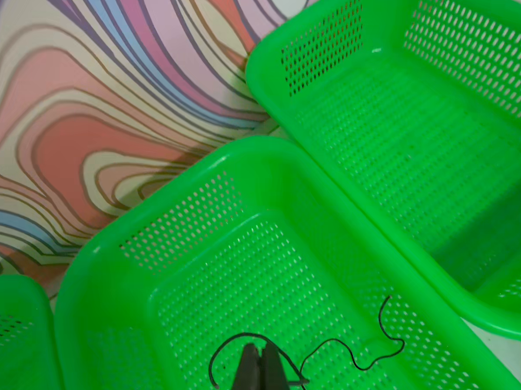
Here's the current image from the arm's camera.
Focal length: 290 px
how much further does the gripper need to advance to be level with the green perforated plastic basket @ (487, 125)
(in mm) It's 286 mm.
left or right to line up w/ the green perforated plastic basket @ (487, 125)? Easy: right.
